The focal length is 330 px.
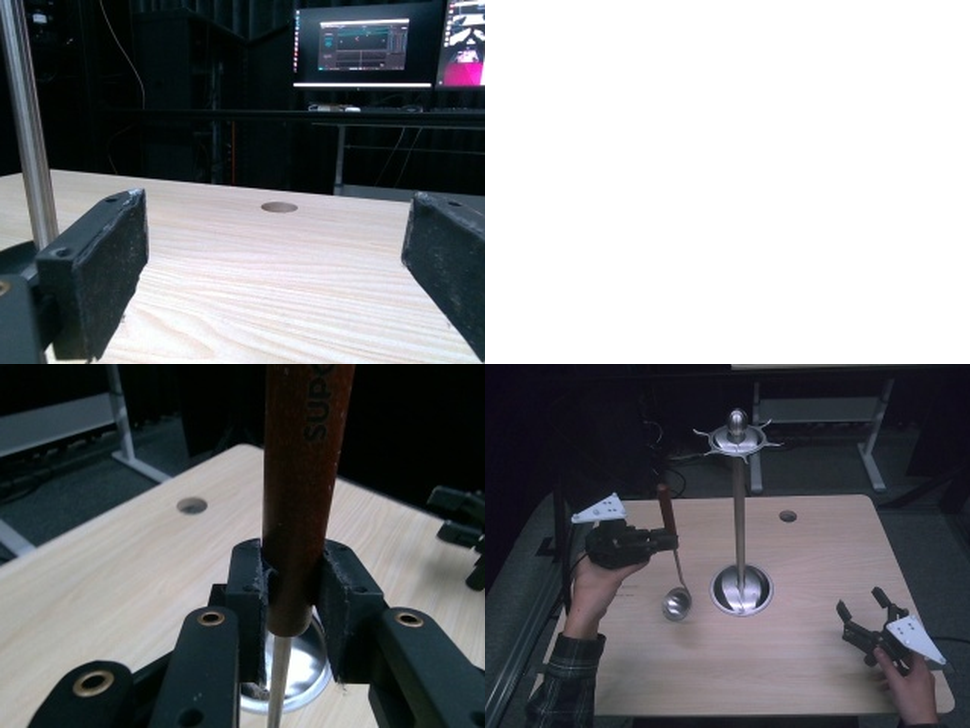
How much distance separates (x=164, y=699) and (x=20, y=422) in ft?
6.359

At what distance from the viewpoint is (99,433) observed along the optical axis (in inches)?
91.44

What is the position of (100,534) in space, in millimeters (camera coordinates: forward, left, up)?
(494, 207, 17)

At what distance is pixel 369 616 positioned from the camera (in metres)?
0.074

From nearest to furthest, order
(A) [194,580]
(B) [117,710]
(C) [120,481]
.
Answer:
(B) [117,710]
(A) [194,580]
(C) [120,481]

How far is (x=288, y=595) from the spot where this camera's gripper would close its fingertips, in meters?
0.015

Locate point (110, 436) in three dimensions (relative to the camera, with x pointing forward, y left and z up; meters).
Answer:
(2.353, 0.926, 0.771)

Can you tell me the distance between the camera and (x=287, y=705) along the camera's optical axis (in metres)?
0.308

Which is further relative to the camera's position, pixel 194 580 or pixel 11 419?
pixel 11 419

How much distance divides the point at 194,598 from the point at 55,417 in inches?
67.12

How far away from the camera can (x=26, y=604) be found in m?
0.393

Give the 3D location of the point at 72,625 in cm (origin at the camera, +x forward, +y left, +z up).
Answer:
(37.2, 18.7, -8.8)

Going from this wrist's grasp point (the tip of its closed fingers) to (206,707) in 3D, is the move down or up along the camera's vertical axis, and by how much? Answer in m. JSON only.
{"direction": "down", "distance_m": 0.016}

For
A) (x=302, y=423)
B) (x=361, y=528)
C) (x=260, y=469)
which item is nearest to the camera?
(x=302, y=423)

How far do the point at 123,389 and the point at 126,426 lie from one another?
675 millimetres

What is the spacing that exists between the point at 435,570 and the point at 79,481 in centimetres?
191.8

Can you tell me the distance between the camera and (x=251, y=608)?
0.076 m

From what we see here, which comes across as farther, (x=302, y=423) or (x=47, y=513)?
(x=47, y=513)

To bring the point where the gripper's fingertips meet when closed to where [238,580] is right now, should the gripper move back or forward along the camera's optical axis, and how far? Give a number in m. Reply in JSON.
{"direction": "back", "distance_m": 0.032}

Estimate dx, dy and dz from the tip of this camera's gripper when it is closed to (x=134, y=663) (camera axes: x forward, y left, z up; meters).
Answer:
(0.221, 0.124, -0.110)

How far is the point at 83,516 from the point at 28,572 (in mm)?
1353

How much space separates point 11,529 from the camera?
4.883 feet

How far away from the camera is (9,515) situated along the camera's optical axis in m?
1.658

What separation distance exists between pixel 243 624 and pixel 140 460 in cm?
224.6

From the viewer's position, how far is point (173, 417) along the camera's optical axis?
8.839 ft

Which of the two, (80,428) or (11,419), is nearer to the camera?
(11,419)

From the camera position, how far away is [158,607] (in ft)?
1.284
